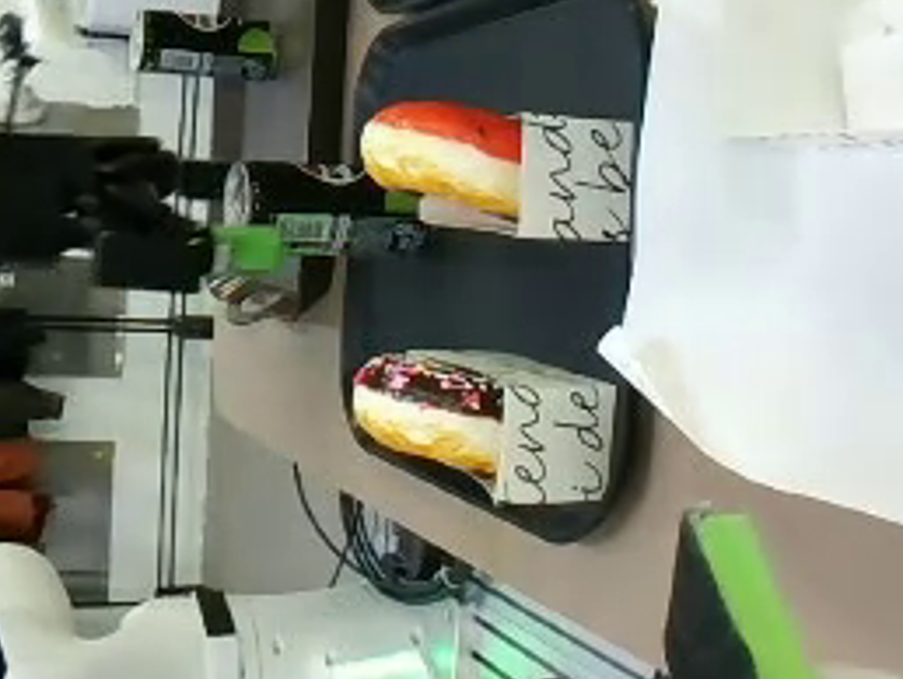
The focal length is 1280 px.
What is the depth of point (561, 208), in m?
0.49
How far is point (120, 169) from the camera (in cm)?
60.9
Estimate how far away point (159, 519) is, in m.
3.10
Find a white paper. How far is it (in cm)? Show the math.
Location: (572, 190)
Edges: (573, 241), (579, 122)
Size in pixels = sqrt((579 - 573)**2 + (241 - 122)**2) = 119 px
Actual size ~ 4.7 cm
Distance from the camera = focal length * actual size / size in pixels = 1280 * 4.7 / 119 = 50.6 cm
